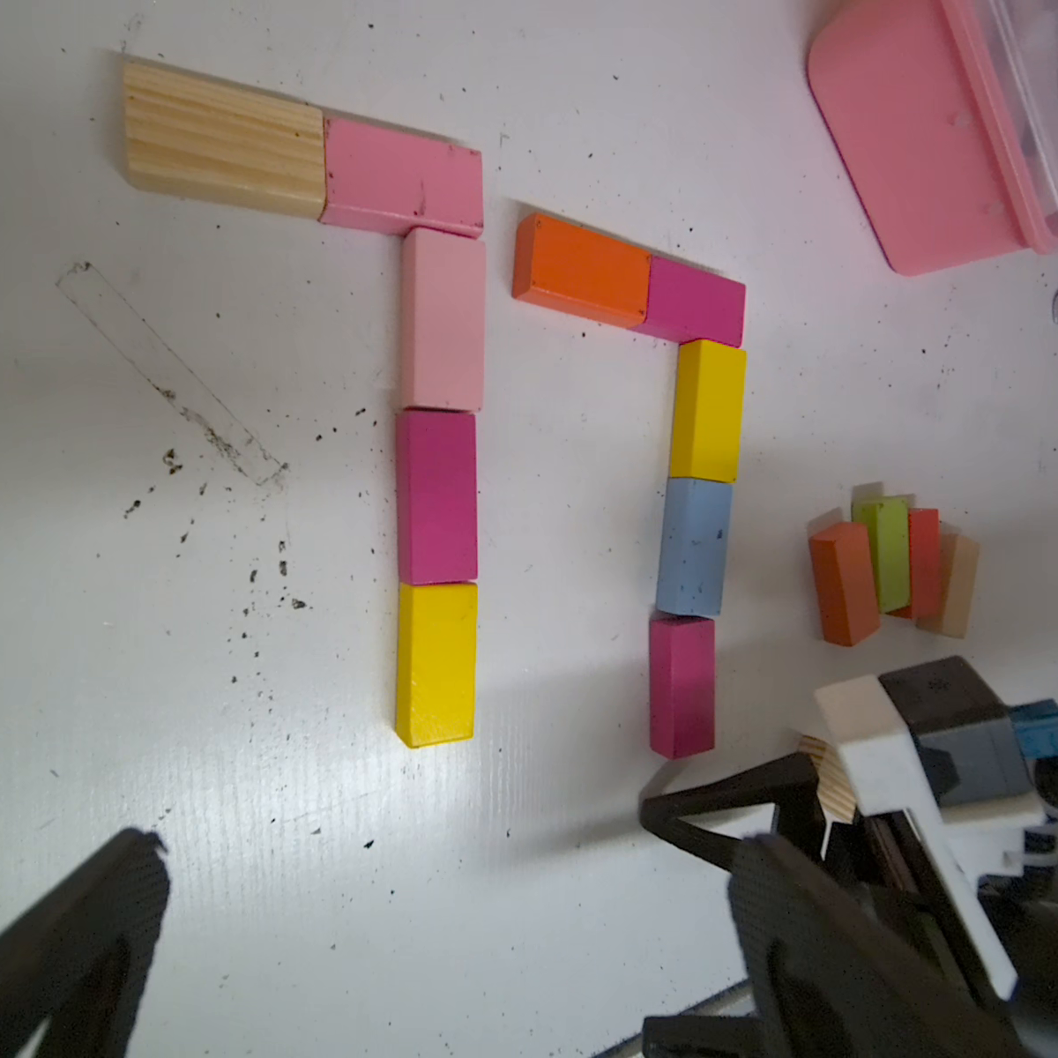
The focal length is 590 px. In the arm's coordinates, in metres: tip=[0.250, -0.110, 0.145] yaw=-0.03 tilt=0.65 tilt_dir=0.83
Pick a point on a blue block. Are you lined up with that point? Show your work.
Blue block: pixel (698, 501)
Spot straight below the gripper: (288, 676)
Gap right in the image ≈ 0.185 m
Gap up in the image ≈ 0.063 m
Image right, in the arm's axes = (cos(yaw), sin(yaw)) = (cos(-0.03), sin(-0.03)) = (1.000, -0.030)
Image up, in the arm's axes = (-sin(yaw), cos(yaw)) = (0.030, 1.000)
Move = gap right × image right + gap up × image up = 0.185 × (1.000, -0.030) + 0.063 × (0.030, 1.000) = (0.187, 0.057) m
New position = tip + move = (0.250, -0.110) + (0.187, 0.057) = (0.437, -0.053) m
Distance to move = √(0.187² + 0.057²) = 0.195 m
Lined up (within 0.02 m)? 0.195 ≥ 0.02, so no
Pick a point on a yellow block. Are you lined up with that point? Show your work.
Yellow block: pixel (440, 607)
Spot straight below the gripper: (288, 676)
Gap right in the image ≈ 0.054 m
Gap up in the image ≈ 0.023 m
Image right, in the arm's axes = (cos(yaw), sin(yaw)) = (cos(-0.03), sin(-0.03)) = (1.000, -0.030)
Image up, in the arm's axes = (-sin(yaw), cos(yaw)) = (0.030, 1.000)
Move = gap right × image right + gap up × image up = 0.054 × (1.000, -0.030) + 0.023 × (0.030, 1.000) = (0.055, 0.021) m
New position = tip + move = (0.250, -0.110) + (0.055, 0.021) = (0.305, -0.089) m
Distance to move = √(0.055² + 0.021²) = 0.059 m
Lined up (within 0.02 m)? 0.059 ≥ 0.02, so no
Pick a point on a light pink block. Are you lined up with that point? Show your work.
Light pink block: pixel (405, 182)
Spot straight below the gripper: (288, 676)
Gap right in the image ≈ 0.037 m
Gap up in the image ≈ 0.167 m
Image right, in the arm's axes = (cos(yaw), sin(yaw)) = (cos(-0.03), sin(-0.03)) = (1.000, -0.030)
Image up, in the arm's axes = (-sin(yaw), cos(yaw)) = (0.030, 1.000)
Move = gap right × image right + gap up × image up = 0.037 × (1.000, -0.030) + 0.167 × (0.030, 1.000) = (0.042, 0.166) m
New position = tip + move = (0.250, -0.110) + (0.042, 0.166) = (0.292, 0.056) m
Distance to move = √(0.042² + 0.166²) = 0.171 m
Lined up (within 0.02 m)? 0.171 ≥ 0.02, so no
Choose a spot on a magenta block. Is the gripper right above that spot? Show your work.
Magenta block: pixel (681, 637)
Spot straight below the gripper: (288, 676)
Gap right in the image ≈ 0.178 m
Gap up in the image ≈ 0.002 m
Image right, in the arm's axes = (cos(yaw), sin(yaw)) = (cos(-0.03), sin(-0.03)) = (1.000, -0.030)
Image up, in the arm's axes = (-sin(yaw), cos(yaw)) = (0.030, 1.000)
Move = gap right × image right + gap up × image up = 0.178 × (1.000, -0.030) + 0.002 × (0.030, 1.000) = (0.178, -0.003) m
New position = tip + move = (0.250, -0.110) + (0.178, -0.003) = (0.428, -0.113) m
Distance to move = √(0.178² + (-0.003)²) = 0.178 m
Lined up (within 0.02 m)? 0.178 ≥ 0.02, so no
